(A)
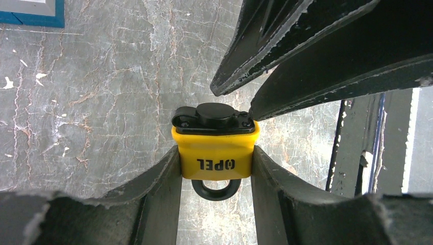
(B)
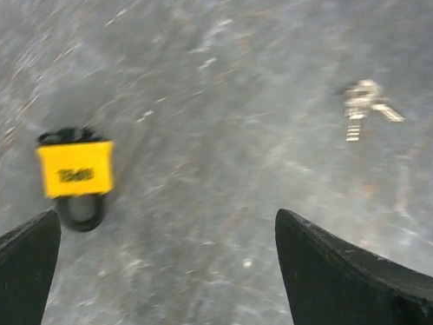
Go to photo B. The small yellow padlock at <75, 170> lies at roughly 24 cm from the camera.
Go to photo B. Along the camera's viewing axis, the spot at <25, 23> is 26 cm out.
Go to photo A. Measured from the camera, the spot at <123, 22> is 23 cm away.
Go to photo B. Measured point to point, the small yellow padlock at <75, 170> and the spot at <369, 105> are 22 cm apart.
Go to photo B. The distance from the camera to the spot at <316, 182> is 29 cm.
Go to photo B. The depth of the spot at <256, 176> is 28 cm.
